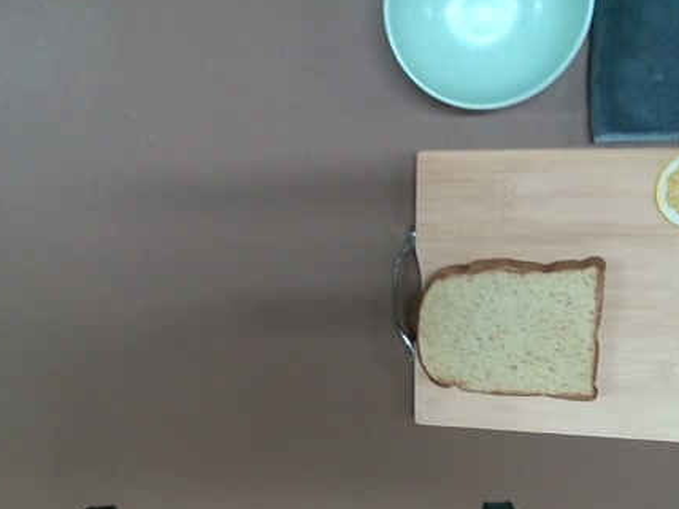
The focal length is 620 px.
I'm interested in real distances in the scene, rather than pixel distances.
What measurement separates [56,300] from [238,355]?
18.6 centimetres

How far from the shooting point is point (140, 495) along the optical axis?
0.626 metres

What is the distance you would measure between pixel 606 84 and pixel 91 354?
0.508 metres

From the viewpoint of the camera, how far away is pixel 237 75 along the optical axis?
0.499m

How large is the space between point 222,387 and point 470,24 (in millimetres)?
376

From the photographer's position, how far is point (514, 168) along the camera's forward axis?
468 mm

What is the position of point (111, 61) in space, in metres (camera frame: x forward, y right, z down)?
(0.515, -0.188, -0.159)

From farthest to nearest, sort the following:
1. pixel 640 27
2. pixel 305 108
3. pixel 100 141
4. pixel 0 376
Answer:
pixel 0 376, pixel 100 141, pixel 305 108, pixel 640 27

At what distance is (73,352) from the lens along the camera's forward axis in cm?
59.6

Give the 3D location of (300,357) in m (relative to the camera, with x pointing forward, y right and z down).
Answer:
(0.550, -0.035, 0.093)

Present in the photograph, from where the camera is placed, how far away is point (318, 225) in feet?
1.700

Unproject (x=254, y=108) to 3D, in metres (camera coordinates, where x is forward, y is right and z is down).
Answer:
(0.503, -0.068, -0.117)

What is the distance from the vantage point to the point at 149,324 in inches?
22.46

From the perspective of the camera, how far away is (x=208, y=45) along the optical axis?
1.631 ft

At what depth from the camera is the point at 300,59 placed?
48.7cm

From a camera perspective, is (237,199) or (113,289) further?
(113,289)

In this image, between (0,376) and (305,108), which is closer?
(305,108)

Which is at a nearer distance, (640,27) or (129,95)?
(640,27)

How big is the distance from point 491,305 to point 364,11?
0.797 ft

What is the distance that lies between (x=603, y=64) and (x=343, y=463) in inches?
15.81

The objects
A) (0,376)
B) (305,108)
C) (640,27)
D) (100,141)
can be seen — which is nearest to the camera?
(640,27)

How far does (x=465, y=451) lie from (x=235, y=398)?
0.714ft

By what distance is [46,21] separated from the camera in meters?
0.517
